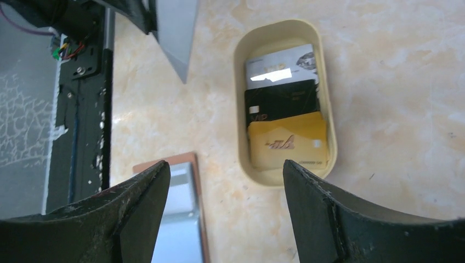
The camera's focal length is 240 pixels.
<question>What's the along-axis gap between the gripper tips and the black card?</question>
<answer>about 13.1 cm</answer>
<question>Would lining up on the black card mean heading right?</question>
<answer>yes</answer>
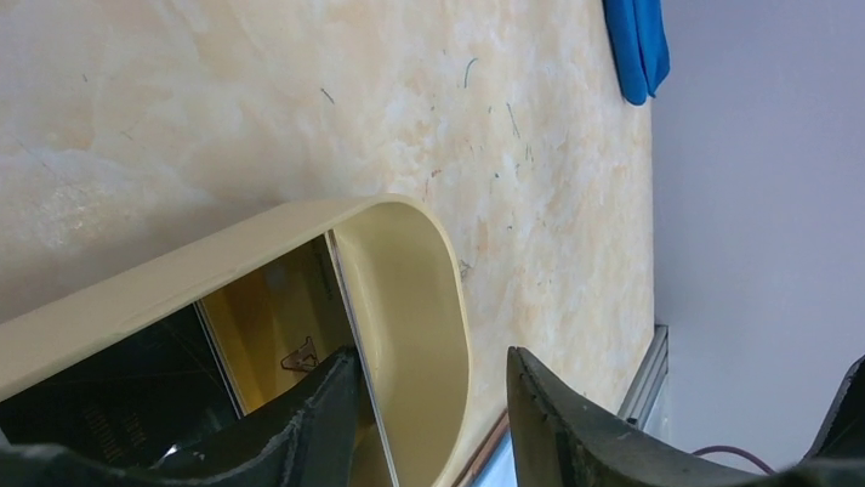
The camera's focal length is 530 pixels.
<question>What's the along-axis gap between the gripper tips and the pale yellow oval tray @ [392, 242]?</question>
<answer>about 5.1 cm</answer>
<question>Would lining up on the pale yellow oval tray mean heading right?</question>
<answer>no</answer>
